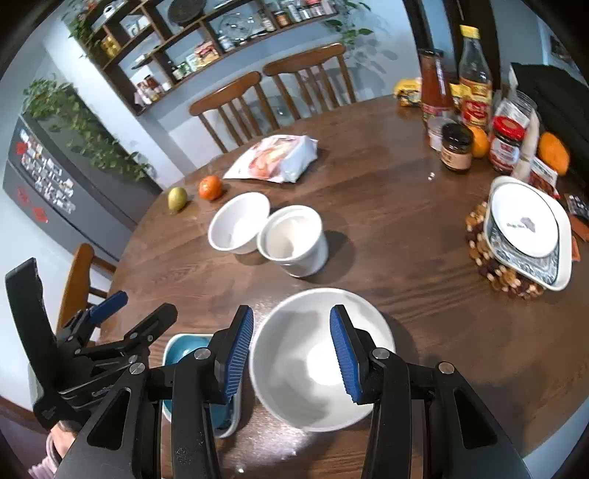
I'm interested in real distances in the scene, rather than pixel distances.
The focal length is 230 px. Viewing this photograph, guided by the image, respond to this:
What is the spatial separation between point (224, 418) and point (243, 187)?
17.43 inches

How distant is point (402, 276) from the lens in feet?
0.829

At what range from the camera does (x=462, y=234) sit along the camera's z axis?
0.798ft

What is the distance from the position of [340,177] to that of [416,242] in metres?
0.187

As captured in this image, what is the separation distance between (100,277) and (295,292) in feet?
6.548

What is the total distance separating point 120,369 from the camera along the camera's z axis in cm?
9.9

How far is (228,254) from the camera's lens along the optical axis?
1.282 feet

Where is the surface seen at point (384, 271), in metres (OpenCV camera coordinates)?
(0.115, 0.025, 0.267)

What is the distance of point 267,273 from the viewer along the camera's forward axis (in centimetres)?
33.5

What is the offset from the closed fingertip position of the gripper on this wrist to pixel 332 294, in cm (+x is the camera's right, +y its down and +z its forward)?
(3.8, 0.6, 9.1)

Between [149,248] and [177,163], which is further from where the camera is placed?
[177,163]

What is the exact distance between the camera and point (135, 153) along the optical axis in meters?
1.132

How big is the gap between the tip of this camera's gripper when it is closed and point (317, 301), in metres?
0.105

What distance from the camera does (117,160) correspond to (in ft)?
3.369

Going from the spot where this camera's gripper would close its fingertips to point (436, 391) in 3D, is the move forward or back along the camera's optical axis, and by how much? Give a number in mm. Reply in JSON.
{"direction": "back", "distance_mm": 72}

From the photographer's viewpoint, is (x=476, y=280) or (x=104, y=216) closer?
(x=476, y=280)

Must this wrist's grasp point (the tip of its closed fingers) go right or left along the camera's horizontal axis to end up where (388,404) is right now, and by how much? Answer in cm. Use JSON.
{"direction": "right", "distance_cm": 2.9}

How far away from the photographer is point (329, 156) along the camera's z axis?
431mm

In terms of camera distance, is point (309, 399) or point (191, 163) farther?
point (191, 163)

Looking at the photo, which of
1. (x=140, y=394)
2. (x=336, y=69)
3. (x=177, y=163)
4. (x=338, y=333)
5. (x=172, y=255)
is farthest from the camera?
(x=177, y=163)

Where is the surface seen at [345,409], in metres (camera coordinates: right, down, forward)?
(0.050, 0.150, 0.172)

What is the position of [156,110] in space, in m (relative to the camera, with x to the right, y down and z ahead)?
(-0.890, -0.918, 1.071)

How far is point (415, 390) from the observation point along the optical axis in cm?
6.5

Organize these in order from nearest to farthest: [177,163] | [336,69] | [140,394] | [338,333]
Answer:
[140,394] < [338,333] < [336,69] < [177,163]

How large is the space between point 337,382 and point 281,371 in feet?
0.210

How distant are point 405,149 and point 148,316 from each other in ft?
1.524

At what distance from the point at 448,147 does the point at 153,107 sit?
1.591 meters
